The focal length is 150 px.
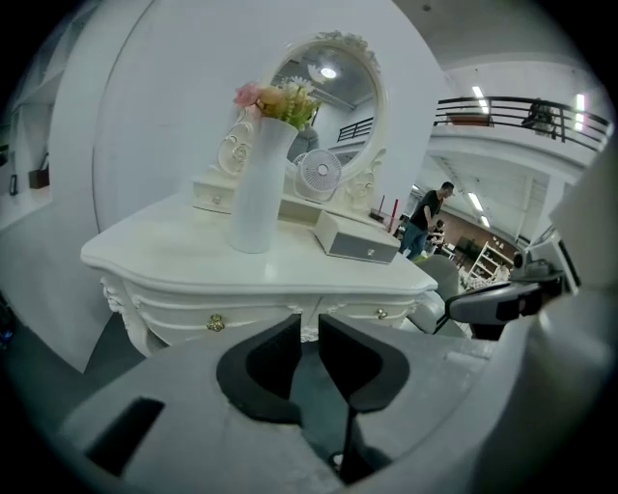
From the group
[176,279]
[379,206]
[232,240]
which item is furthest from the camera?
[379,206]

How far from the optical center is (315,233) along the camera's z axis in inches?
18.65

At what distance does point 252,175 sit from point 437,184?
5.011 metres

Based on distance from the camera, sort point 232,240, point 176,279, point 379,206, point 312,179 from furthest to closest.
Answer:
1. point 379,206
2. point 312,179
3. point 232,240
4. point 176,279

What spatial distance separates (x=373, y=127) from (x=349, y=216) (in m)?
0.451

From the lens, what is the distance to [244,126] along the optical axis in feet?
1.284

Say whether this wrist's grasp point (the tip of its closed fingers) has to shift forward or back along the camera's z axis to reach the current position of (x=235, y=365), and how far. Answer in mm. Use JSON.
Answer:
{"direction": "back", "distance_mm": 64}

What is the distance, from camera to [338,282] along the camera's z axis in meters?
0.285

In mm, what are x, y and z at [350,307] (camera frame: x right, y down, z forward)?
(101, 161, 340)

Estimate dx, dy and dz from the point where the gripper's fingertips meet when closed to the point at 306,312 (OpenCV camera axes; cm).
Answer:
(-1.5, 10.2, 19.9)

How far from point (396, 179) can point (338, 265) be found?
2.114ft

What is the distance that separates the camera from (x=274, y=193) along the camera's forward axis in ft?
0.828

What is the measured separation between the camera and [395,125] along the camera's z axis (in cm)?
52.5

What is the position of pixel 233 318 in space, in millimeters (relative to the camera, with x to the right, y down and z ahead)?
(-147, 146, 242)

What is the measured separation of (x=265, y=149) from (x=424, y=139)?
96.4cm

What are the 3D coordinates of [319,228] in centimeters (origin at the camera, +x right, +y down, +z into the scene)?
(2.9, -4.6, 44.8)

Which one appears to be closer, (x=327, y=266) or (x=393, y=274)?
(x=327, y=266)

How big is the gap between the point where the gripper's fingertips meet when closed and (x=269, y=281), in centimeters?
14.0

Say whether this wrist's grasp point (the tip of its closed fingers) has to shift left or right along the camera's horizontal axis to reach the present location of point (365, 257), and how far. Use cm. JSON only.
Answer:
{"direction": "right", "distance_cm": 15.2}

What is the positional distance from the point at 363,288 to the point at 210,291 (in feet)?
0.932

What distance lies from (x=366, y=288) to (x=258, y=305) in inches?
8.85

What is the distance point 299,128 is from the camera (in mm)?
222

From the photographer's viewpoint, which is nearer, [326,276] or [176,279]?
[176,279]

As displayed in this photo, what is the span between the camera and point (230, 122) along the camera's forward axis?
379 mm

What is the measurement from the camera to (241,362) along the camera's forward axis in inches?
1.90

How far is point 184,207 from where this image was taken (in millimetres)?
357

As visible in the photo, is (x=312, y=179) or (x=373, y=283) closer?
(x=373, y=283)
